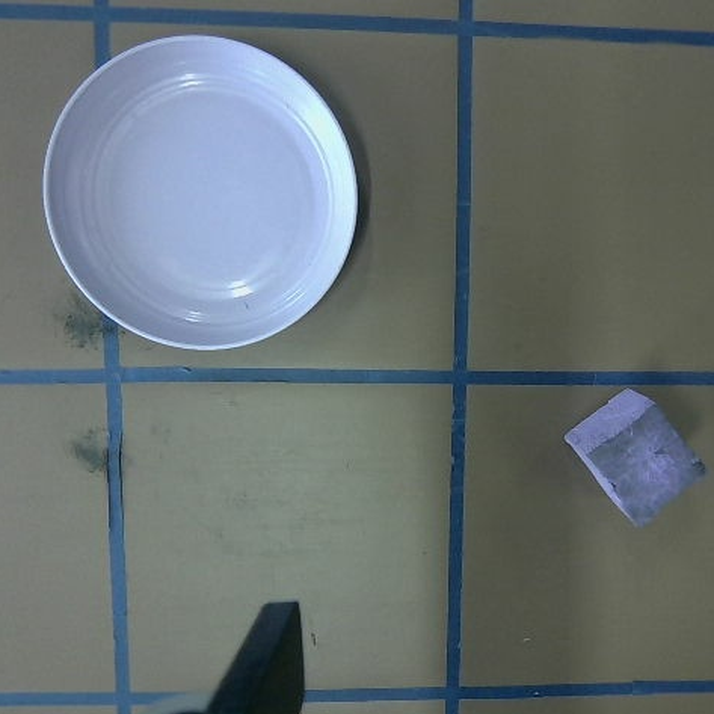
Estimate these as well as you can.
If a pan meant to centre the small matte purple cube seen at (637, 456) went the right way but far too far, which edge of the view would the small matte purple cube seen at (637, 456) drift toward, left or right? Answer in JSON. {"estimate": "left"}
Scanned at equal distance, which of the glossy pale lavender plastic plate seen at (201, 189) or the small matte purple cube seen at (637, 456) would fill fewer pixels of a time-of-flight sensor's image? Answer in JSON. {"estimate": "the small matte purple cube"}
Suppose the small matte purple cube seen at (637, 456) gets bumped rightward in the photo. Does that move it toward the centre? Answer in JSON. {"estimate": "no"}
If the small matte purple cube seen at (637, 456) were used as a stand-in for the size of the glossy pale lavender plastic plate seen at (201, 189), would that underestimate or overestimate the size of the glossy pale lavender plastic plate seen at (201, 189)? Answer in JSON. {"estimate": "underestimate"}
